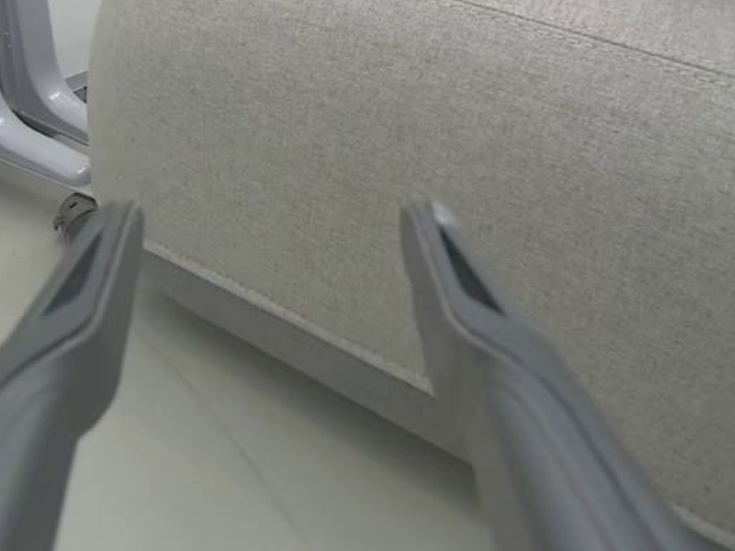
### Is the surface at <412, 129> in excess of 22 cm from the lens?
Yes.

### From this vantage point, how far off is the surface at <668, 218>?
About 29.6 cm.

### distance from camera to the surface at <615, 235>?
About 30.8 cm.

### If you measured straight from the surface at <228, 178> to the surface at <668, 218> with a ruler, what would you get?
About 23.2 cm.

